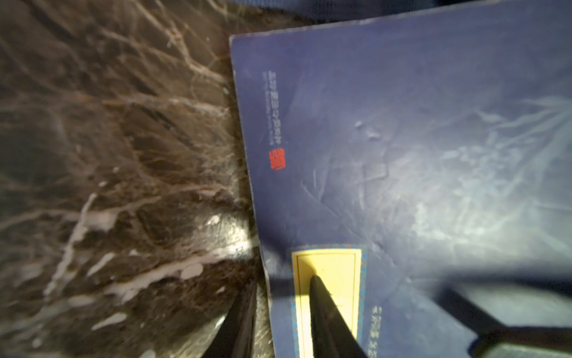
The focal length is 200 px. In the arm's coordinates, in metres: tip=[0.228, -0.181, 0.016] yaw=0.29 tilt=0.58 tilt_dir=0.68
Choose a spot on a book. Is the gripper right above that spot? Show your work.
Book: at (406, 118)
Spot straight below the gripper: (279, 289)
Error right in the image ~ 0.036 m
Error up in the image ~ 0.073 m
Image right, in the arm's axes = (cos(yaw), sin(yaw)) = (cos(0.29), sin(0.29)) = (0.958, 0.286)
Image up, in the arm's axes = (-sin(yaw), cos(yaw)) = (-0.286, 0.958)
Move = error right * image right + error up * image up = 0.036 * (0.958, 0.286) + 0.073 * (-0.286, 0.958) = (0.014, 0.080) m
New position = tip + move = (0.228, -0.181) + (0.014, 0.080) = (0.242, -0.101) m
Distance to move = sqrt(0.014**2 + 0.080**2) = 0.081 m
Lined up (within 0.02 m)? 0.081 >= 0.02, so no
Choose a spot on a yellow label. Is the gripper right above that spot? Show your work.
Yellow label: at (336, 264)
Spot straight below the gripper: (279, 289)
Error right in the image ~ 0.020 m
Error up in the image ~ 0.015 m
Image right, in the arm's axes = (cos(yaw), sin(yaw)) = (cos(0.29), sin(0.29)) = (0.958, 0.286)
Image up, in the arm's axes = (-sin(yaw), cos(yaw)) = (-0.286, 0.958)
Move = error right * image right + error up * image up = 0.020 * (0.958, 0.286) + 0.015 * (-0.286, 0.958) = (0.015, 0.020) m
New position = tip + move = (0.228, -0.181) + (0.015, 0.020) = (0.243, -0.161) m
Distance to move = sqrt(0.015**2 + 0.020**2) = 0.025 m
Lined up (within 0.02 m)? 0.025 >= 0.02, so no
